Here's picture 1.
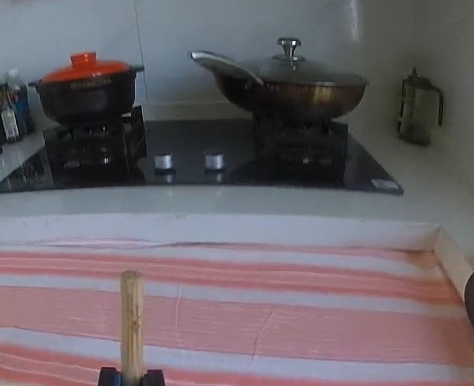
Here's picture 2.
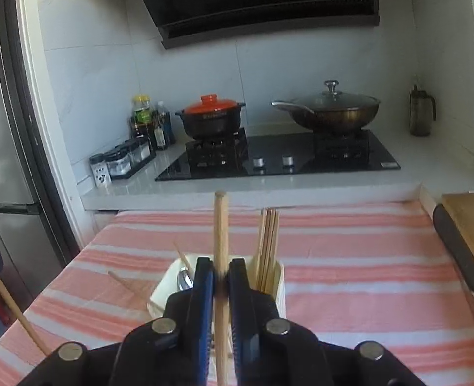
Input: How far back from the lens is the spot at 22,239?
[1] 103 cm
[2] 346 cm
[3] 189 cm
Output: [1]
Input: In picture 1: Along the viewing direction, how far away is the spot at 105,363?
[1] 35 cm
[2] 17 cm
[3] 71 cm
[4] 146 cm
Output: [1]
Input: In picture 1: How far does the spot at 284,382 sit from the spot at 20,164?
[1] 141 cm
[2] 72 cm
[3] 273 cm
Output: [2]
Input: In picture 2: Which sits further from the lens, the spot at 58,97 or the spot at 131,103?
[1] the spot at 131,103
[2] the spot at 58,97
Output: [1]
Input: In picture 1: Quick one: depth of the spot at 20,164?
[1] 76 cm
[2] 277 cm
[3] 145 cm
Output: [1]
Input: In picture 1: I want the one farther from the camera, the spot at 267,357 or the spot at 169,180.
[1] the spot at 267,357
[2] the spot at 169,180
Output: [2]
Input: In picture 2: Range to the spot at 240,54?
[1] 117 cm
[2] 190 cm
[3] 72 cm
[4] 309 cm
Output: [1]
